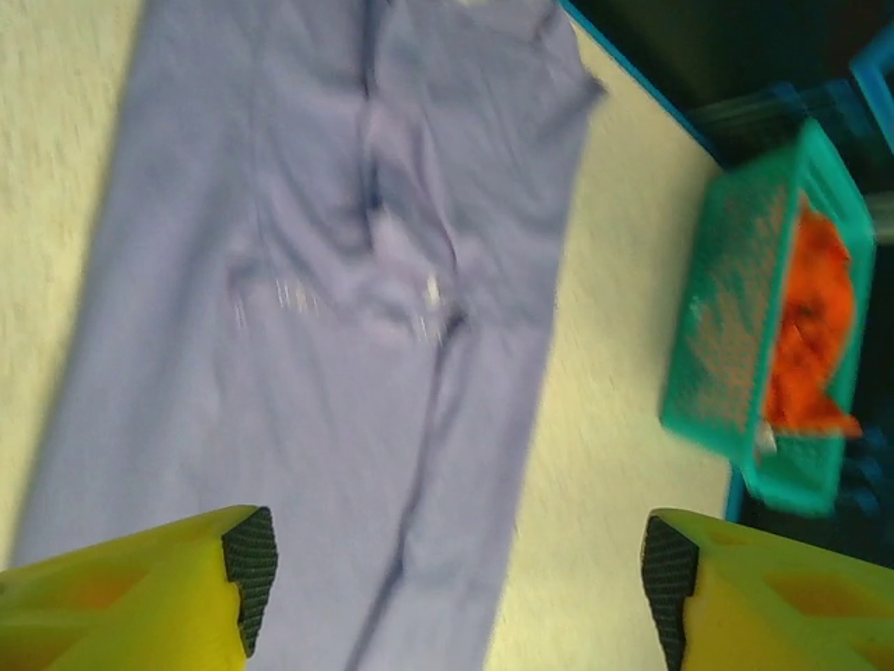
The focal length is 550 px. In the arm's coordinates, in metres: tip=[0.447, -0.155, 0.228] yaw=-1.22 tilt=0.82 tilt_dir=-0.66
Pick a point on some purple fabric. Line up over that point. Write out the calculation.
Purple fabric: at (312, 338)
Where the gripper would land: (152, 382)
Offset right in the picture ≈ 0.081 m
Offset up in the picture ≈ 0.016 m
Picture right, in the arm's axes = (cos(yaw), sin(yaw)) = (cos(-1.22), sin(-1.22)) = (0.344, -0.939)
Picture up, in the arm's axes = (-sin(yaw), cos(yaw)) = (0.939, 0.344)
Move = offset right × picture right + offset up × picture up = 0.081 × (0.344, -0.939) + 0.016 × (0.939, 0.344) = (0.043, -0.071) m
Target = tip + move = (0.447, -0.155) + (0.043, -0.071) = (0.490, -0.226) m
Length of the move = √(0.043² + (-0.071)²) = 0.083 m
Lined up before the move (within 0.02 m)? 0.083 ≥ 0.02, so no
